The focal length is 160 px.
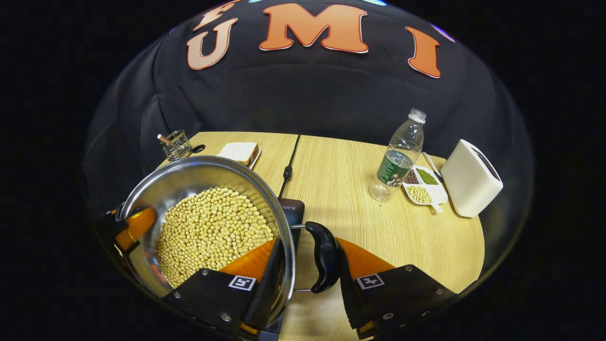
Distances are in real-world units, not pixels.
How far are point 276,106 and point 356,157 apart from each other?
34.3cm

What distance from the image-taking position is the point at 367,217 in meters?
0.279

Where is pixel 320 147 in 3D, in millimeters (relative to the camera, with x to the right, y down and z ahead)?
(65, -134, 466)

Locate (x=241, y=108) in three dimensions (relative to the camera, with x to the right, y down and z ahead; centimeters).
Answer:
(-22.4, -33.9, 50.9)

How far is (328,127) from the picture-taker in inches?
20.46

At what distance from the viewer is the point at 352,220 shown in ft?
0.907

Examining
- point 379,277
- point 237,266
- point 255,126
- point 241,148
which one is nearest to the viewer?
point 379,277

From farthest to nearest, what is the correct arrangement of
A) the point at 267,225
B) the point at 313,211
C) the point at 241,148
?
the point at 241,148 > the point at 313,211 > the point at 267,225

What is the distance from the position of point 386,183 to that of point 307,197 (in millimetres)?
162

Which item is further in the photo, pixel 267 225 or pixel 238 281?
pixel 267 225

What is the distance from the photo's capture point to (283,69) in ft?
1.247

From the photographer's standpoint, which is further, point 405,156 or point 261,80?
point 261,80

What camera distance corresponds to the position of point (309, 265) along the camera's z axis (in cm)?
21.1

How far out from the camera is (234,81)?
16.83 inches

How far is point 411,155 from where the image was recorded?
205mm

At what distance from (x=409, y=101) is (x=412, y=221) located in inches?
17.96

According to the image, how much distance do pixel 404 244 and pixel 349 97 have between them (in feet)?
1.628

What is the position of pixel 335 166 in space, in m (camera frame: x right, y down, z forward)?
(0.094, -0.057, 0.397)

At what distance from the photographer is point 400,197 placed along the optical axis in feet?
1.032

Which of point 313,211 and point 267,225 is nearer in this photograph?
point 267,225

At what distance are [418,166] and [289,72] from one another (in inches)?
21.98

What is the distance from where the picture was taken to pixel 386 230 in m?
0.255

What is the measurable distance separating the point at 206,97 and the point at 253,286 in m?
0.753
